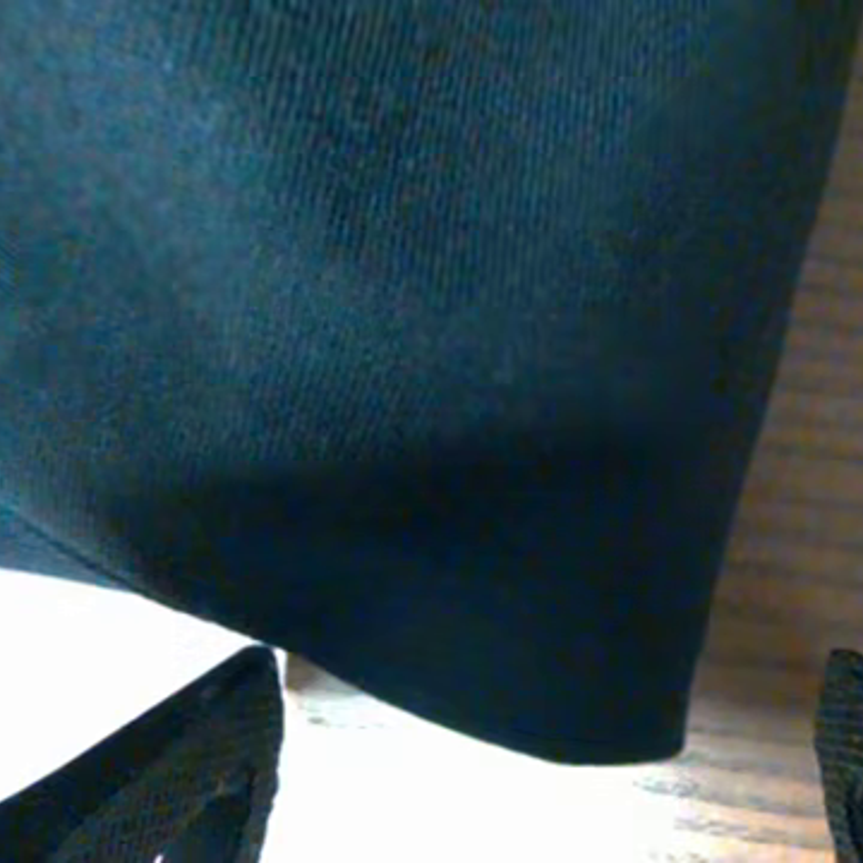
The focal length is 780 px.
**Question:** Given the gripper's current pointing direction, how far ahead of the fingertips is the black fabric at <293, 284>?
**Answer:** 1.2 centimetres.

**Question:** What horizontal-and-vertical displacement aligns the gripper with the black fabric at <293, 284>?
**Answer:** 2.8 centimetres to the left; 5.0 centimetres up.

